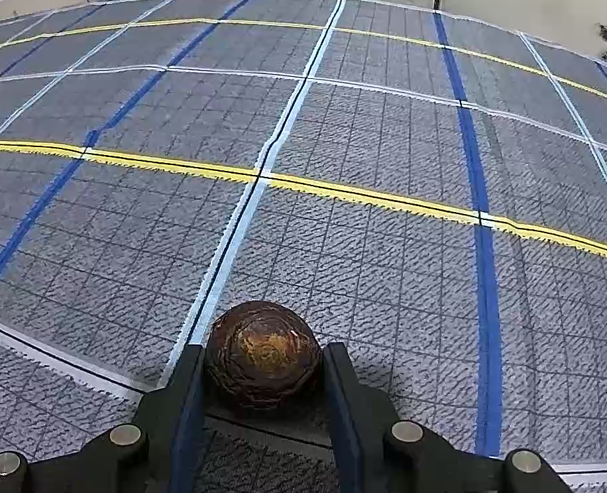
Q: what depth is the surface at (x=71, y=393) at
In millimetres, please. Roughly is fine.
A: 115 millimeters.
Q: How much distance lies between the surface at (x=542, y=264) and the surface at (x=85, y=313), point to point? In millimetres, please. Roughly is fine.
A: 190 millimeters.
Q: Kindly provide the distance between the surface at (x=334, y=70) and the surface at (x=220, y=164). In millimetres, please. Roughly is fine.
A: 125 millimeters.
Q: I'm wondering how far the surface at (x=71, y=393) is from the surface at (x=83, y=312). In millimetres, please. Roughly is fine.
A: 33 millimeters.
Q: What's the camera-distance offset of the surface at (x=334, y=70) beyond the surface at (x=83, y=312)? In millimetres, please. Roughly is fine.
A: 127 millimeters.
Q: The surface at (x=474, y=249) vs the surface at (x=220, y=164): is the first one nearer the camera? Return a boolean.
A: True
